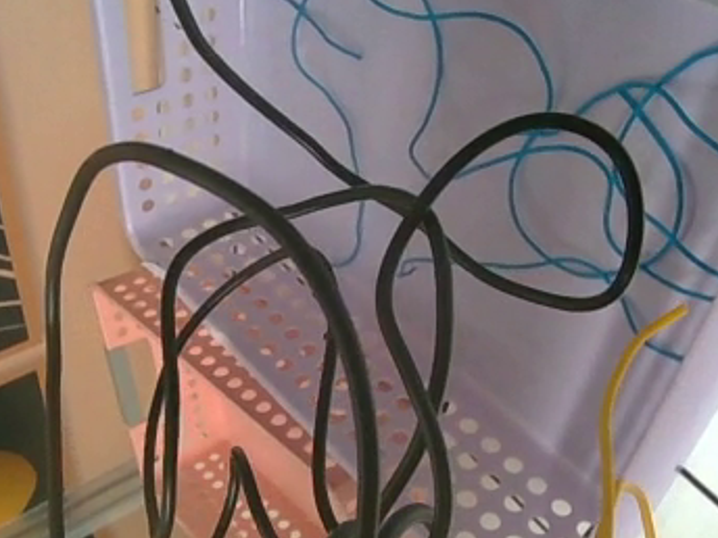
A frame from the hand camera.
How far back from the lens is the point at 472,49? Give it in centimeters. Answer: 33.8 cm
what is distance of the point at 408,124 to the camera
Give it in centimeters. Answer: 38.3 cm
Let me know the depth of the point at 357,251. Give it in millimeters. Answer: 452 mm
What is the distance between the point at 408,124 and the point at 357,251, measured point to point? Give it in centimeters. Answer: 9.1 cm
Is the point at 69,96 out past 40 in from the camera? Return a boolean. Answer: false
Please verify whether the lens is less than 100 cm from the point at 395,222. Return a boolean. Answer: true
